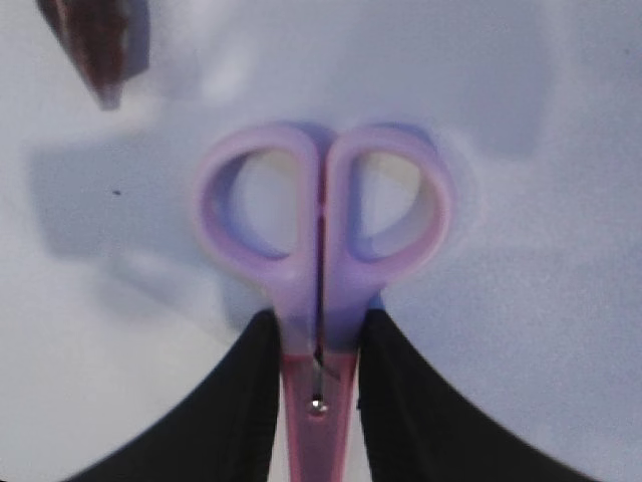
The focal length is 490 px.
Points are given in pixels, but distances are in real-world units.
- est. distance the spot at pixel (385, 108) to the spot at pixel (0, 192): 0.08 metres
- the spot at pixel (580, 192) compared to the spot at pixel (32, 326), nearer: the spot at pixel (580, 192)
- the spot at pixel (26, 329) depth (from camera): 0.12 metres
